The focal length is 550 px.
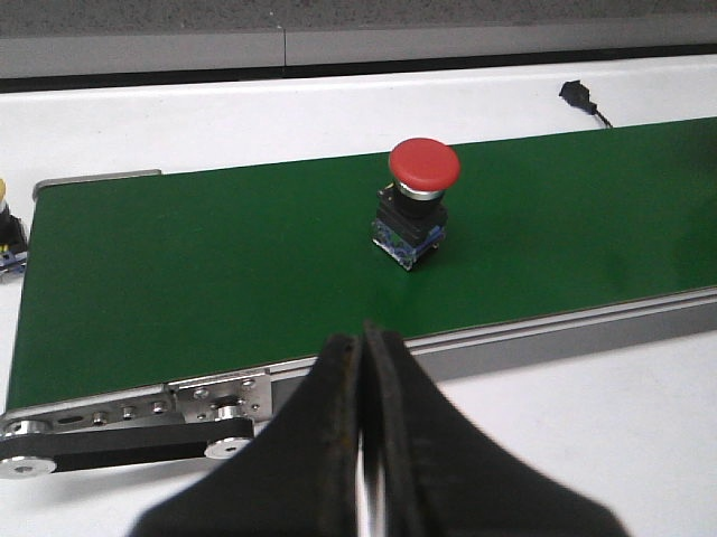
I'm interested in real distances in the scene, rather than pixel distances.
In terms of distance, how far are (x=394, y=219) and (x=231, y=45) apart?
11.92 inches

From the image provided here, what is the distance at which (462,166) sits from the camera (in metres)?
0.397

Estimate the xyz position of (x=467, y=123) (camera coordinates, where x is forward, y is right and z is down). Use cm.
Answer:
(53.0, 10.4, -11.6)

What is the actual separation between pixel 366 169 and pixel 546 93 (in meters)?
0.277

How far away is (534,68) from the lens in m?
0.591

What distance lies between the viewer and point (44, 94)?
0.507m

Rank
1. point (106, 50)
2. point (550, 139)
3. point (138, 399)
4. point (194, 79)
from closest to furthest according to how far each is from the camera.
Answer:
point (138, 399) < point (550, 139) < point (106, 50) < point (194, 79)

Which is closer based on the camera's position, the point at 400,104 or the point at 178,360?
the point at 178,360

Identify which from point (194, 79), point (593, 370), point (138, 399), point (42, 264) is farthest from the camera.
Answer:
point (194, 79)

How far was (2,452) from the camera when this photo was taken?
0.837 feet

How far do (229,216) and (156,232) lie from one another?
0.045 metres

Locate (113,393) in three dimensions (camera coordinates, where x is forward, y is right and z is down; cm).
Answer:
(27.8, -12.3, 7.5)

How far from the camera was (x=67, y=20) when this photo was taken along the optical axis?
0.465m

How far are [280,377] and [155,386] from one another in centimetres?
6.4

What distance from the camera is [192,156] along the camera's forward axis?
47.6 cm

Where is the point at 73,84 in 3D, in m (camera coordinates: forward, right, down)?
(0.519, -0.268, -0.149)

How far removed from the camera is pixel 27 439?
26.0 centimetres

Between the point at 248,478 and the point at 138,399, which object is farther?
the point at 138,399

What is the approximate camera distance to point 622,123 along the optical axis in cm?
54.8

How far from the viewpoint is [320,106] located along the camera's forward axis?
0.529 m

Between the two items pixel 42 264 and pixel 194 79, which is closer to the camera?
pixel 42 264

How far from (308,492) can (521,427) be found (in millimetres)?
326

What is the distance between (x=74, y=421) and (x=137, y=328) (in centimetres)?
5.3
